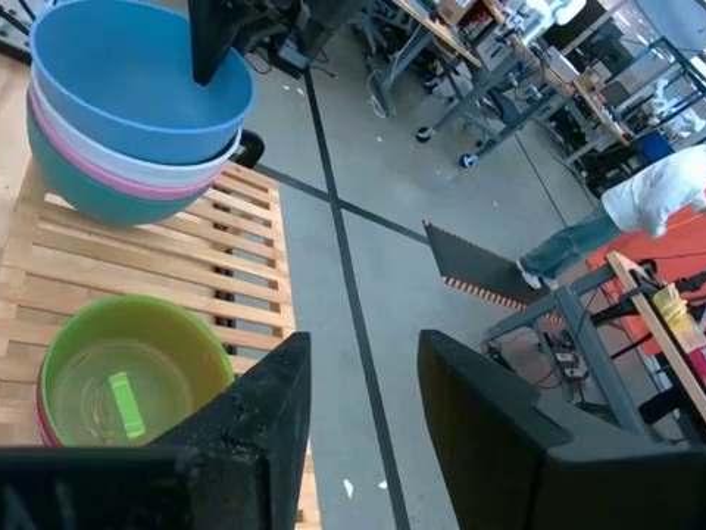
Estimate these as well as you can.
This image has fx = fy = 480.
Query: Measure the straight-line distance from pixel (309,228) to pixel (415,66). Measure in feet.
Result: 10.0
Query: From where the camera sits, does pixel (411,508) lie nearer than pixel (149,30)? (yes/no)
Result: no
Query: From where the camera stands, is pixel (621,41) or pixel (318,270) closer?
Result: pixel (318,270)
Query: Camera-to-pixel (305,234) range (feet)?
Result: 7.6
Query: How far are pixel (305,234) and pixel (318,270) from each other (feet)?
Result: 0.7
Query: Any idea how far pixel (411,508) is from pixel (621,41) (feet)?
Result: 18.8
